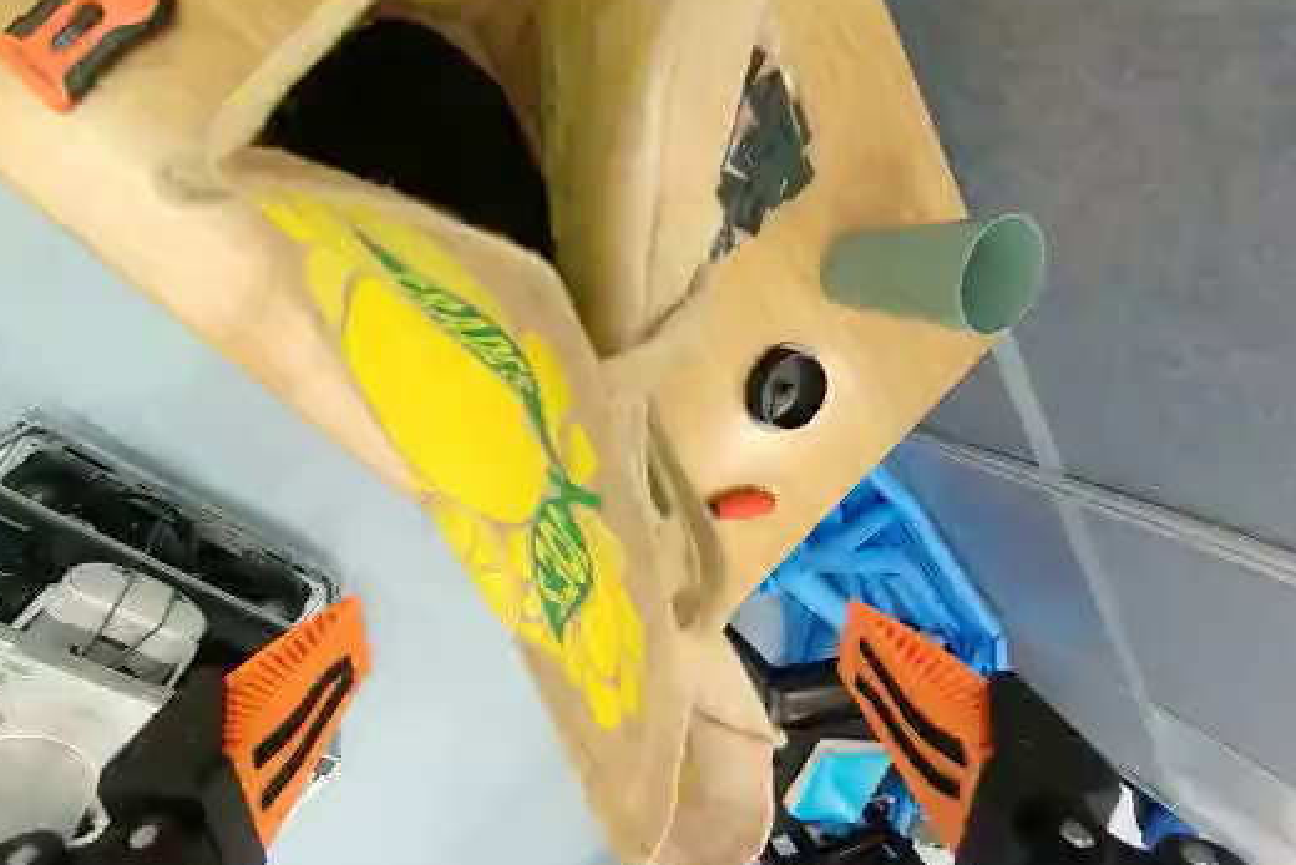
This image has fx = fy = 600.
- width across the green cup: 8.0 cm
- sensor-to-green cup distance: 44.4 cm
